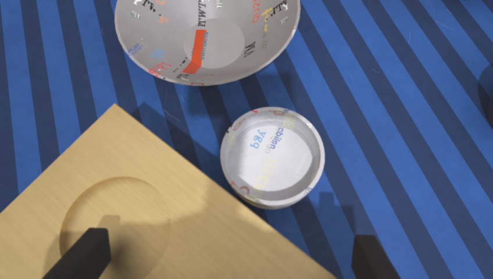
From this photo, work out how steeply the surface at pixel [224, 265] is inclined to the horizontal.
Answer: 0 degrees.
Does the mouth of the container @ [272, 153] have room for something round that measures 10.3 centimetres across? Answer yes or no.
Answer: No.
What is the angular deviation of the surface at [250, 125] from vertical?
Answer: 5 degrees.
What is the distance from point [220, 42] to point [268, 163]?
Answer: 9.6 centimetres.
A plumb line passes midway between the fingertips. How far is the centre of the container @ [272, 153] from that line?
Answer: 5.4 centimetres.
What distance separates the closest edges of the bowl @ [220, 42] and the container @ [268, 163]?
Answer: 1.9 centimetres.
